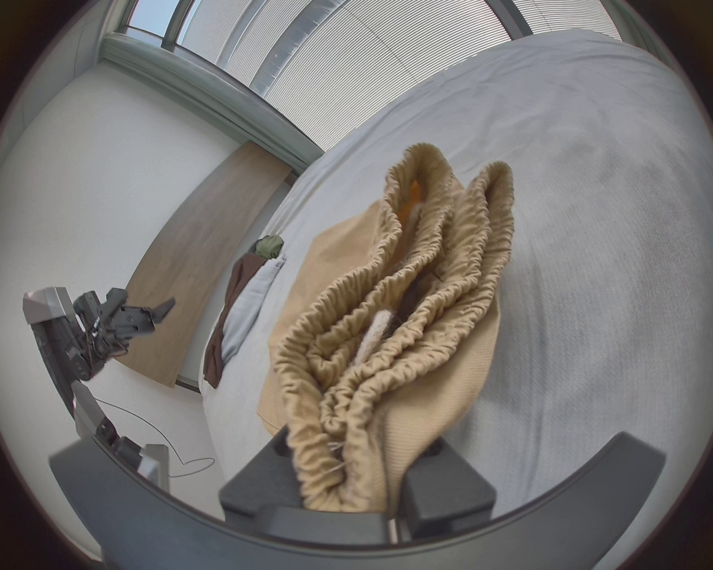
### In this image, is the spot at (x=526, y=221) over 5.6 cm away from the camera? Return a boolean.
true

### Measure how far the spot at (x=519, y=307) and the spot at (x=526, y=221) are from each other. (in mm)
My estimate is 59 mm.

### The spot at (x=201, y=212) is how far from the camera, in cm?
81.2 cm, roughly.

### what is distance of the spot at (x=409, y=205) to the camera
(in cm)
I'd estimate 11.3 cm.

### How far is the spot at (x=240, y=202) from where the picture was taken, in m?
Around 0.968 m.

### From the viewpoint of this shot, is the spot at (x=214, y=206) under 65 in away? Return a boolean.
true

